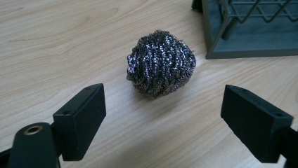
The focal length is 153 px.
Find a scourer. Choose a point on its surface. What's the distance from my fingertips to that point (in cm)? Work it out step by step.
Where the fingertips would meet: pixel (162, 94), depth: about 11.4 cm
Scourer: pixel (161, 63), depth: about 12.3 cm
Ahead = object depth - fingertip depth = 12.3 - 11.4 = 0.9 cm
Right of the fingertips: about 0.0 cm
Down from the fingertips: about -2.4 cm
Total distance = sqrt(ahead^2 + right^2 + down^2) = sqrt(0.9^2 + 0.0^2 + (-2.4)^2) = 2.6 cm
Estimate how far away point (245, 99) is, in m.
0.078
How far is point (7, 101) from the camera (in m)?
0.150
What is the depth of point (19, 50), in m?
0.179
